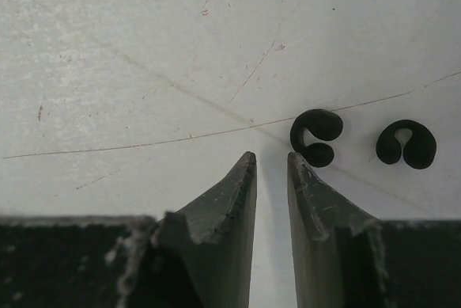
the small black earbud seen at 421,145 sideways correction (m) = right 0.071
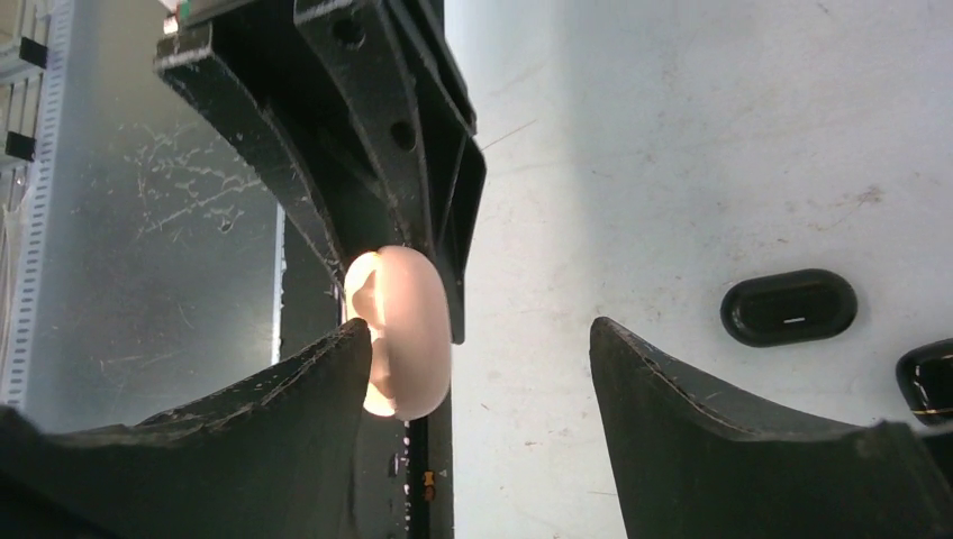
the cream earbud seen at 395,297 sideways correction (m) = left 0.026
